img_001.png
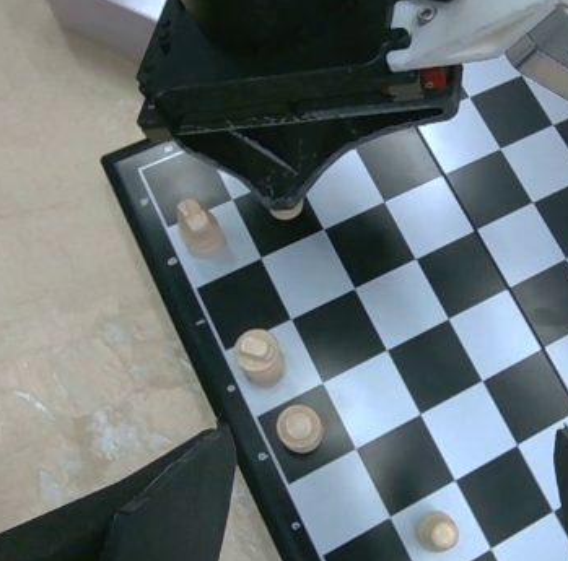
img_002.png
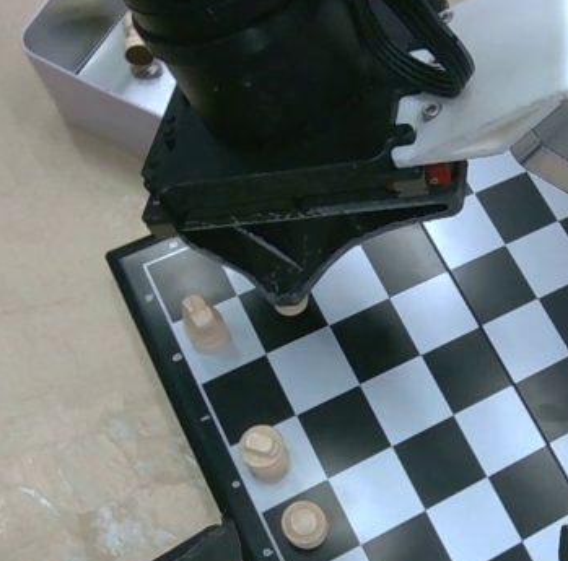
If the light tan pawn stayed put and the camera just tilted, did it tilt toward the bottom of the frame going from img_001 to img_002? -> No.
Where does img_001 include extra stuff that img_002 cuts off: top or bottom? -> Bottom.
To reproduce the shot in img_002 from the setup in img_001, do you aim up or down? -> Up.
